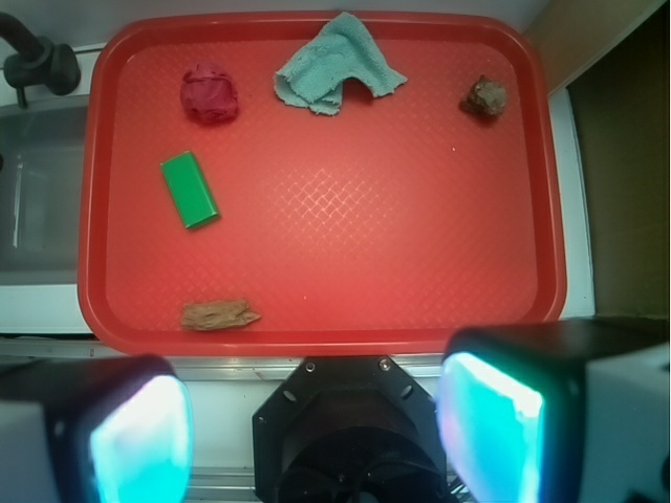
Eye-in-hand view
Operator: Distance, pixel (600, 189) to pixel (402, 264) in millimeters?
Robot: 188
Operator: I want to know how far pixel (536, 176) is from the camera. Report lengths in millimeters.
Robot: 288
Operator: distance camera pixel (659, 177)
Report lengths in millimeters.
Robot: 222
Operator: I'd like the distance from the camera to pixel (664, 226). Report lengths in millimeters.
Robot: 222
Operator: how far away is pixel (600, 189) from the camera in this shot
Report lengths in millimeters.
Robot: 282
